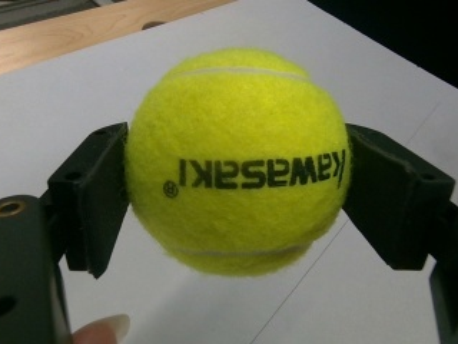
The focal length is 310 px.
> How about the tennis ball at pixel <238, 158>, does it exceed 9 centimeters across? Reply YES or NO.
NO
